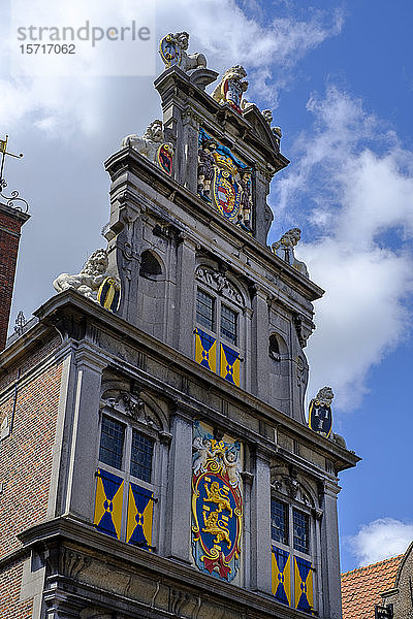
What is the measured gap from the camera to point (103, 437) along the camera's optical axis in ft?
59.5

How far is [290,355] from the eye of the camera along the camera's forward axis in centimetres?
2420

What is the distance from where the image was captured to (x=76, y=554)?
634 inches

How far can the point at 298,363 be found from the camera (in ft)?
80.2

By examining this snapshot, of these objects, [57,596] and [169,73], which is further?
[169,73]

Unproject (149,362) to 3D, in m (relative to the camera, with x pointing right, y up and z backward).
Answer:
(-1.10, -1.02, -19.33)

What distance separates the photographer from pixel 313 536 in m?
22.3

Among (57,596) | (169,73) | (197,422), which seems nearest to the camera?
(57,596)

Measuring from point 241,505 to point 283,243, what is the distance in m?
7.62

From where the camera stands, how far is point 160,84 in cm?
2405

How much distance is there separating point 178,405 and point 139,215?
4.29m

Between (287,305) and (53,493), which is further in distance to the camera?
(287,305)

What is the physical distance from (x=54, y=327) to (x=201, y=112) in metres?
8.26

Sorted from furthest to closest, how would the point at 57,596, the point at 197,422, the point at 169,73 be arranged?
the point at 169,73 → the point at 197,422 → the point at 57,596

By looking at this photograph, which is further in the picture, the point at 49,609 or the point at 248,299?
the point at 248,299

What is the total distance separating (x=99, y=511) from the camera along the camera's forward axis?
683 inches

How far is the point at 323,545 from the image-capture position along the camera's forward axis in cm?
2239

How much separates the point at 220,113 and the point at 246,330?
565cm

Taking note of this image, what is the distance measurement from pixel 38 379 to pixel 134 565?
4.13m

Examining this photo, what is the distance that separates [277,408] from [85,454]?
23.1 feet

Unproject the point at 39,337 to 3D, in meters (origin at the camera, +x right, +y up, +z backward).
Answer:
(-3.13, -0.53, -18.91)

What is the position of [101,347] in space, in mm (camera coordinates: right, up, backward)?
(-1921, -691, -18438)

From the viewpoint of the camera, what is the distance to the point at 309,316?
2517 centimetres
